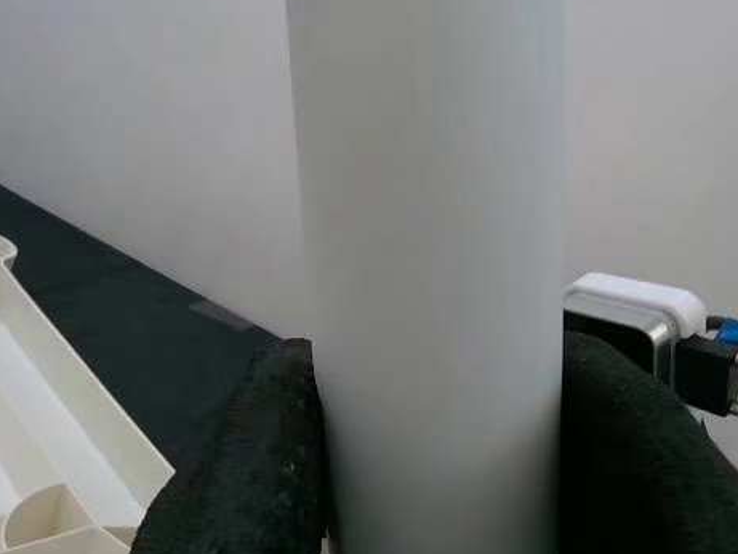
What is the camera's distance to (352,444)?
0.078 meters

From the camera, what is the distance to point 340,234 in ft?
0.237

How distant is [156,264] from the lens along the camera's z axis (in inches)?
24.74

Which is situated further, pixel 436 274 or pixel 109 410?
pixel 109 410

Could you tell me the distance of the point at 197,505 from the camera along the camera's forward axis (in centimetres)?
6.0

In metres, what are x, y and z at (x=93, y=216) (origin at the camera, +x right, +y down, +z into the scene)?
(-0.265, -0.057, 0.639)

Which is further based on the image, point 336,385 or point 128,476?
point 128,476

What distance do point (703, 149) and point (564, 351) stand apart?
1.568ft

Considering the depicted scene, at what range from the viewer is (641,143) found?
1.648ft

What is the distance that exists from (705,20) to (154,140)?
1.530 ft

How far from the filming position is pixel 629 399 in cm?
7.1

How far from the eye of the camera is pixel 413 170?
6.8 centimetres

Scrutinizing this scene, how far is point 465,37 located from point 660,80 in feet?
1.611

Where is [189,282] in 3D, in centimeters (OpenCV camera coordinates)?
(-16.9, 0.6, 62.3)

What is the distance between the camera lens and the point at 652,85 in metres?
0.495

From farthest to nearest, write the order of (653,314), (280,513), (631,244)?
(631,244) → (653,314) → (280,513)

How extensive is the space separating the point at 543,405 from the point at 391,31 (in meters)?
0.045
